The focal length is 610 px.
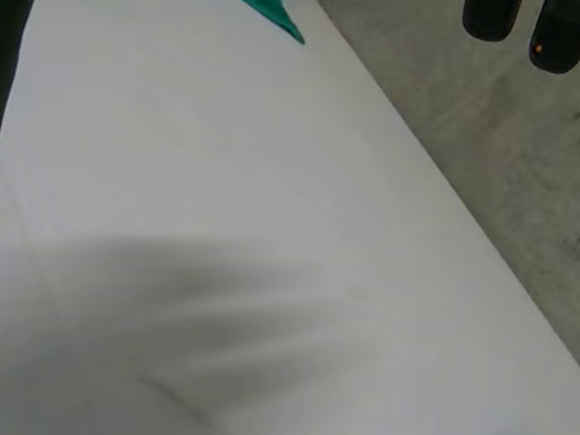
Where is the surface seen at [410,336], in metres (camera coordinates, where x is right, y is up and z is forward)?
(0.075, -0.074, 0.376)

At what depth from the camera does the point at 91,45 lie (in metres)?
0.330

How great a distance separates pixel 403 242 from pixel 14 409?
1.100 feet

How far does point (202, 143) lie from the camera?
0.347 m

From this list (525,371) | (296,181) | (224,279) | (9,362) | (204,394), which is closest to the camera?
(9,362)

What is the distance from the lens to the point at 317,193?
1.352ft

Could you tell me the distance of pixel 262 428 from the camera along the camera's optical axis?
0.240m

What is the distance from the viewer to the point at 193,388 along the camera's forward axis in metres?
0.230

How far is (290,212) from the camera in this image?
36.8 centimetres

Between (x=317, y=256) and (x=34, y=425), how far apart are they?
0.205 m

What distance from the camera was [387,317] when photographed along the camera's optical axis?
1.211 ft

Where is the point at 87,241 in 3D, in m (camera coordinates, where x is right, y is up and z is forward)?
(-0.079, -0.009, 0.238)

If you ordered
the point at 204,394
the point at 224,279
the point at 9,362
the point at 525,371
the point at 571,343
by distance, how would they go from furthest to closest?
1. the point at 571,343
2. the point at 525,371
3. the point at 224,279
4. the point at 204,394
5. the point at 9,362

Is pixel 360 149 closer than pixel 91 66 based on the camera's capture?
No

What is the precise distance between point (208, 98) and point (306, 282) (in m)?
0.139

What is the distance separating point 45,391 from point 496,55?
619 mm

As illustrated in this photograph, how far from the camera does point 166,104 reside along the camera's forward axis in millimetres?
346

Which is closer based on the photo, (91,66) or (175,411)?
(175,411)

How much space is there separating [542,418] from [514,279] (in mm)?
217

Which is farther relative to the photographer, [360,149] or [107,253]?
[360,149]

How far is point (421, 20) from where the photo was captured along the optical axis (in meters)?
0.725

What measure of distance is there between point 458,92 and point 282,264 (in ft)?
1.492

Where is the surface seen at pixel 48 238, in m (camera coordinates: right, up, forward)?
(-0.090, -0.008, 0.226)
